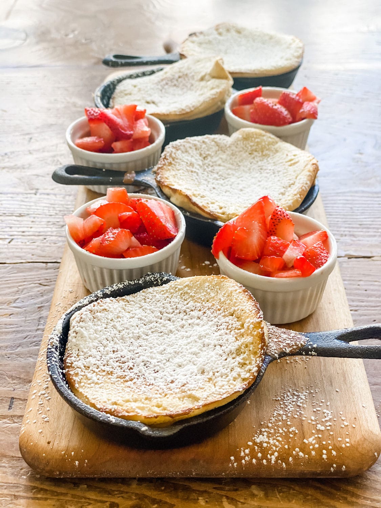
Q: Estimate the real-world distance between the pancake in skillet near (167, 350) and the white ceramic ramekin near (288, 289).
A: 3.8 inches
Q: nearer the camera? the white ceramic ramekin near (288, 289) or the skillet handle near (139, 60)
A: It looks like the white ceramic ramekin is nearer.
Q: Relative to the camera, is the pancake in skillet near (167, 350) nearer than the mini cast iron skillet near (147, 180)? Answer yes or no.
A: yes
Q: Based on this photo, what's the distance between the mini cast iron skillet near (147, 180) and the chopped strawberry near (157, 218)?
A: I get 3.3 inches.
